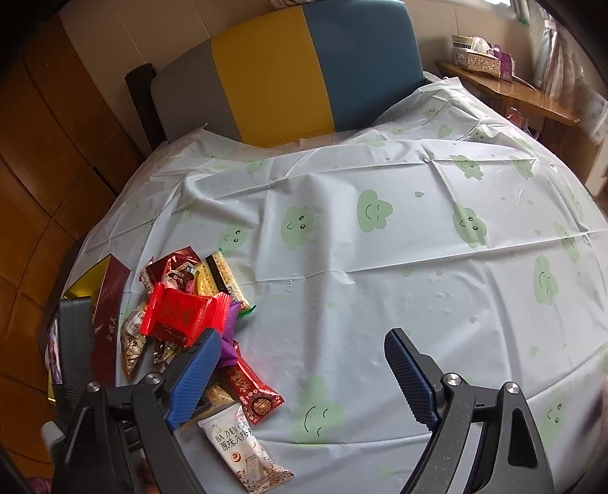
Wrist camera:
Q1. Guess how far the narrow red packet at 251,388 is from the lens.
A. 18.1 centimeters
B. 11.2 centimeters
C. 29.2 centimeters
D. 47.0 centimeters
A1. A

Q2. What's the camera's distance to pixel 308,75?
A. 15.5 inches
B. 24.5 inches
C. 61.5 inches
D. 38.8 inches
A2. B

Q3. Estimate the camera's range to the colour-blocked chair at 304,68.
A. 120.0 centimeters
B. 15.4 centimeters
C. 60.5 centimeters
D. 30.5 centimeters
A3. C

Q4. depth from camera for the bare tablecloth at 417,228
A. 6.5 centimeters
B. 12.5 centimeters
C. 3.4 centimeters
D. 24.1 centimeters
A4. D

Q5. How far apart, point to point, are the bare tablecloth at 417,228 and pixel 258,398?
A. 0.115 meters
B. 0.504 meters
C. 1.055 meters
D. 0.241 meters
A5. D

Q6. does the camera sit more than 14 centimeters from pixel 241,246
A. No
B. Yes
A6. B

